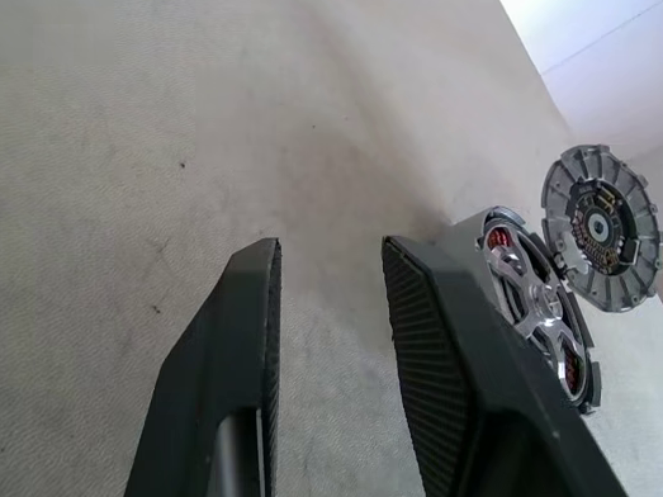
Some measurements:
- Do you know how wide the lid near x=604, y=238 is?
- 5.1 cm
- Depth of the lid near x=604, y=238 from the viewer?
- 23.2 cm
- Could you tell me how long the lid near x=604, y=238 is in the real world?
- 7.8 cm
